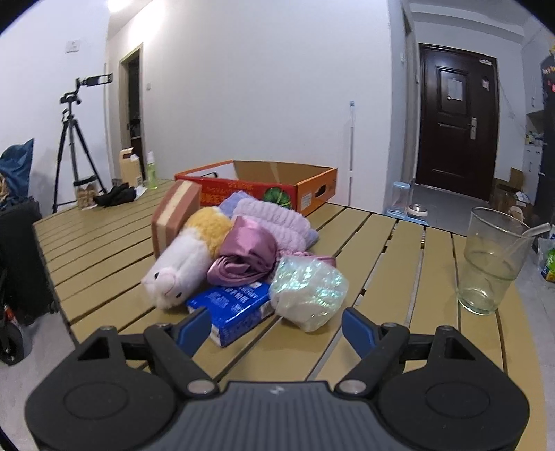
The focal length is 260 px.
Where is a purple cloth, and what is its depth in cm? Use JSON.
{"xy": [249, 248], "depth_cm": 22.7}
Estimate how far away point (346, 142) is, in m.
1.516
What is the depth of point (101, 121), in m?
1.152
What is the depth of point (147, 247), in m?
0.383
